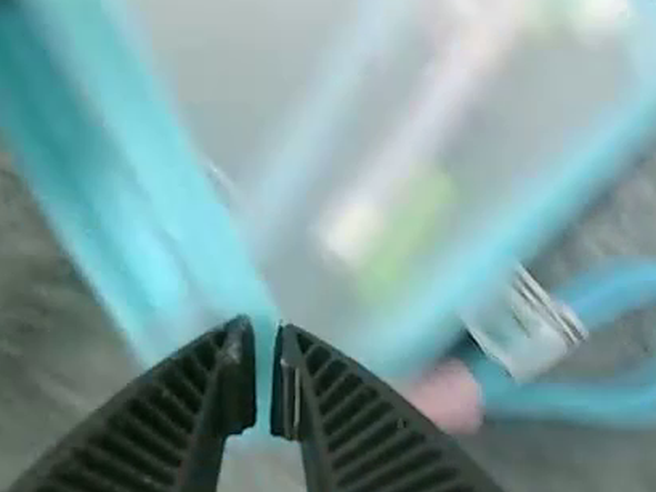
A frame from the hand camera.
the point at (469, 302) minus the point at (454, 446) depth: 11.7 centimetres
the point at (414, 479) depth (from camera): 9.4 centimetres
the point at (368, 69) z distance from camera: 23.4 centimetres
